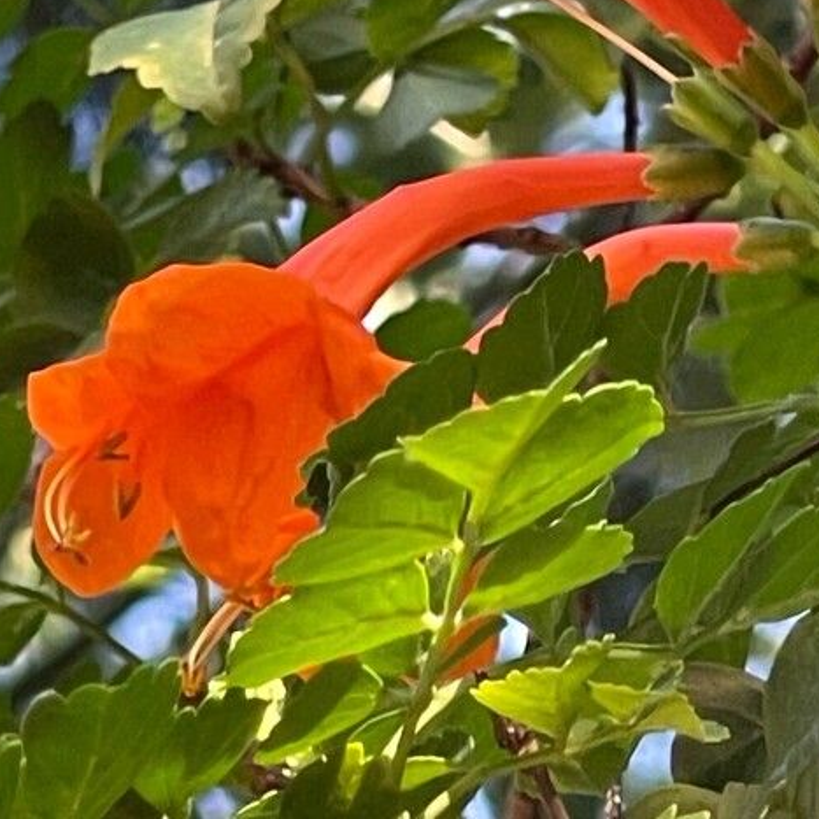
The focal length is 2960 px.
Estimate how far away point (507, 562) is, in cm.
21.4
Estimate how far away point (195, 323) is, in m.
0.240
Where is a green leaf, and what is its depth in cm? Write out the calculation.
Position in the image: (539, 448)
Edges: (448, 477), (660, 407)
Apparent size = sqrt((660 - 448)^2 + (477 - 407)^2) = 223 px
Actual size ≈ 1.5 cm
Distance = focal length * actual size / apparent size = 2960 * 1.5 / 223 = 19.9 cm
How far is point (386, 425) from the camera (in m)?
0.223
